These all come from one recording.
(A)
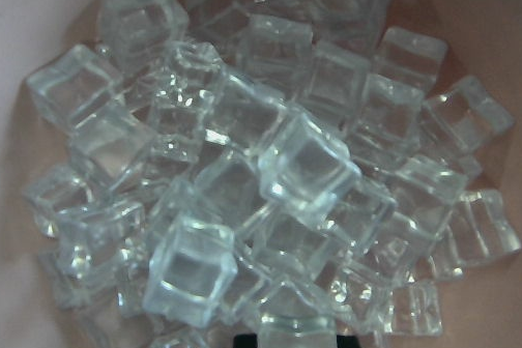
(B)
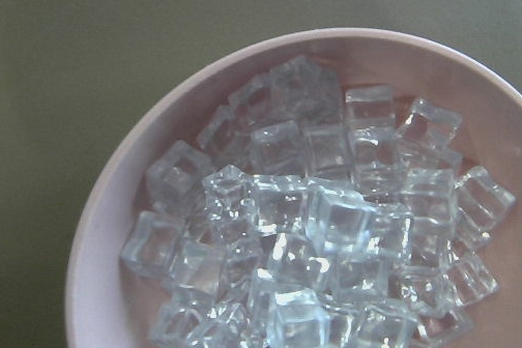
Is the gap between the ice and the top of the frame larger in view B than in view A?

yes

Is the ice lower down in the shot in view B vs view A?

yes

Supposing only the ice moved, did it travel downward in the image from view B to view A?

no

